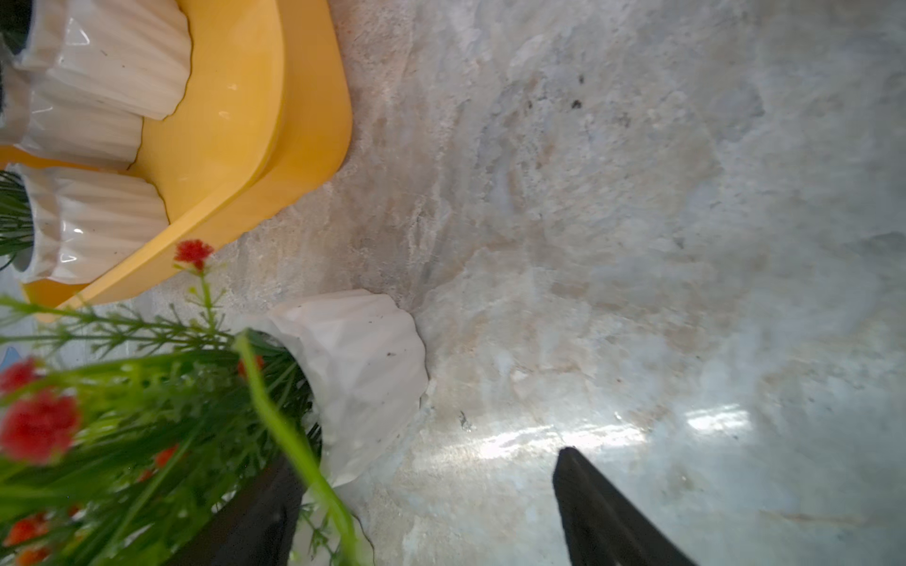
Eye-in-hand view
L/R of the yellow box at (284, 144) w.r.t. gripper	Left
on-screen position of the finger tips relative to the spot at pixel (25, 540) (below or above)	Above
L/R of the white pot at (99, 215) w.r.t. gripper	Left
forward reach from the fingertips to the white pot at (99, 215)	18.8 centimeters
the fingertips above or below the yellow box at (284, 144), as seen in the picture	Below
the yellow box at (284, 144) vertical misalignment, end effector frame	Up 7.5 centimeters
